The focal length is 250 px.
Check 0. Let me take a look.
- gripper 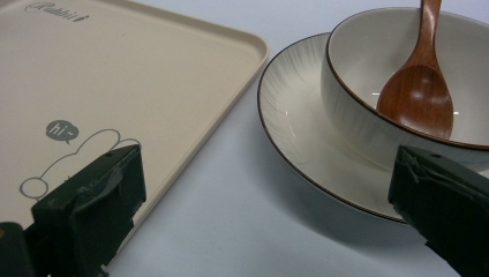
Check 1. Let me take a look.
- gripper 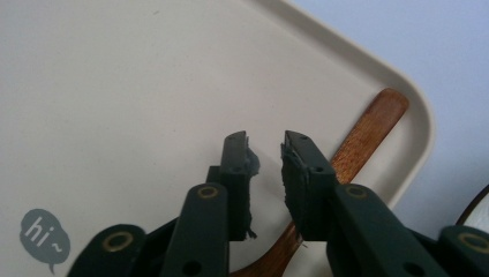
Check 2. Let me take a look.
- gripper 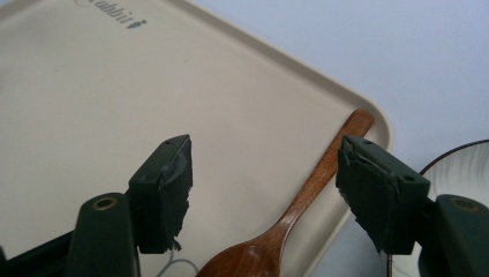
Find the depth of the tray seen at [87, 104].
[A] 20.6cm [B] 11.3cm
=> A
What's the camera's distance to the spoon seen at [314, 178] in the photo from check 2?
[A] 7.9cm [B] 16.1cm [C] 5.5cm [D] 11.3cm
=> B
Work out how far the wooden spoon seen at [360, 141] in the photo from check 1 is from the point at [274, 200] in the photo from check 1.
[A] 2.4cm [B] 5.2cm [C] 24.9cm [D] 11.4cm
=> B
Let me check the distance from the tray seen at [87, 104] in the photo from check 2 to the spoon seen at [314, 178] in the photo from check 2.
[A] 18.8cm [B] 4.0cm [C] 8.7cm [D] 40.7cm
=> A
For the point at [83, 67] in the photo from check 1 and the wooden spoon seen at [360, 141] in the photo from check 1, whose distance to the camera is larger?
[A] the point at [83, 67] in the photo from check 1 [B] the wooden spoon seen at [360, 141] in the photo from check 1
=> A
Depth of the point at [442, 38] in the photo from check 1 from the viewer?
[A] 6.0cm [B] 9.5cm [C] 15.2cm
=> C
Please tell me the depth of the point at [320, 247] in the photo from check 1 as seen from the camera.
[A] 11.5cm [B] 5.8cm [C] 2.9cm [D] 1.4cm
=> A
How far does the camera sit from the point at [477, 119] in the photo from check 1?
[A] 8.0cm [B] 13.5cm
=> B
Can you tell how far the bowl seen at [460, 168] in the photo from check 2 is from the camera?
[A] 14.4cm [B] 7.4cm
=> A
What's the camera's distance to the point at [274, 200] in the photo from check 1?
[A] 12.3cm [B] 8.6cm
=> A
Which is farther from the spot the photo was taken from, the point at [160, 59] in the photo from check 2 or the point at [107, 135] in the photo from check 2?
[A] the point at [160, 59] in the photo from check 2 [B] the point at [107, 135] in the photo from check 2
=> A
